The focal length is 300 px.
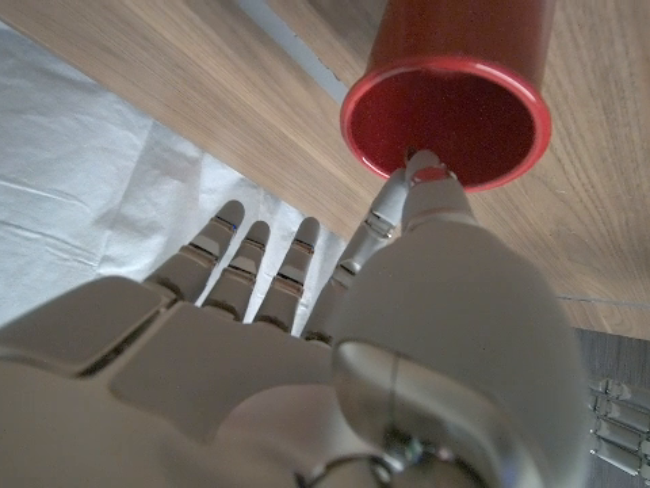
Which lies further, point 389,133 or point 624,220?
point 624,220

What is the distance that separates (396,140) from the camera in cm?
18.4

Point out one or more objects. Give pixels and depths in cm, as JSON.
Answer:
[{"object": "cup", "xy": [448, 119], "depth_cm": 18.7}]

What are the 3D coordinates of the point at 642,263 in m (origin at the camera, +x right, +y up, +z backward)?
(0.349, -0.020, -0.348)

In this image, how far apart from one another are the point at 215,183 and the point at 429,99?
0.350 metres

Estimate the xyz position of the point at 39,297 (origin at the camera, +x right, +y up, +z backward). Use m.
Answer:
(-0.326, -0.056, -0.326)

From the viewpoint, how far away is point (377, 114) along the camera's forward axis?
0.571 ft

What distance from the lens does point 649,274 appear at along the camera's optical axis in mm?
366

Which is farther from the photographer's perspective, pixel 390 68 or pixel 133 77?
pixel 133 77

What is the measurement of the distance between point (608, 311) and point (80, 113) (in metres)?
0.822

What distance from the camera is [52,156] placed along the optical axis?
33.3cm

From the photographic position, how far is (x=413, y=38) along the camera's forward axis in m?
0.118

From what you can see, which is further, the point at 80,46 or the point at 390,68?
the point at 80,46

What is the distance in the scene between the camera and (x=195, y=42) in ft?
0.819

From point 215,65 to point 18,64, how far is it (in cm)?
25.1

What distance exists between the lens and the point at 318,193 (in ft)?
1.474

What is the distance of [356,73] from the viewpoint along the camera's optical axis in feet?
0.750

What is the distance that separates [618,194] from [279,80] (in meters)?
0.296
